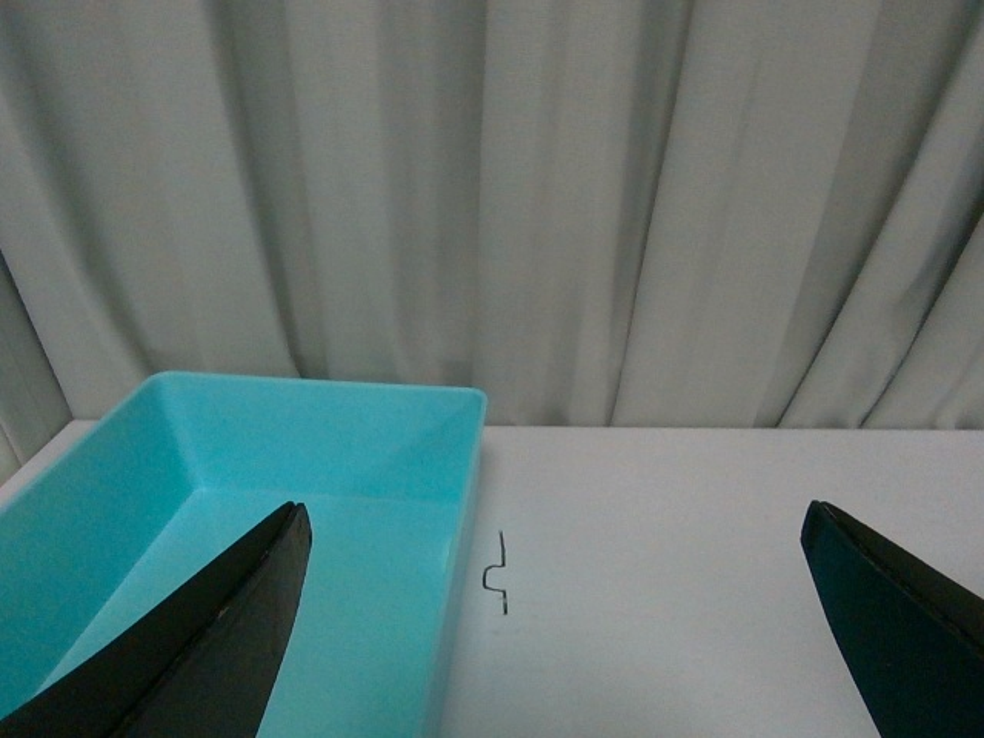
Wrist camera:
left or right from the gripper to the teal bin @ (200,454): left
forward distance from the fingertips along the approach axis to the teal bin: 11.7 in
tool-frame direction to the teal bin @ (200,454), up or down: down
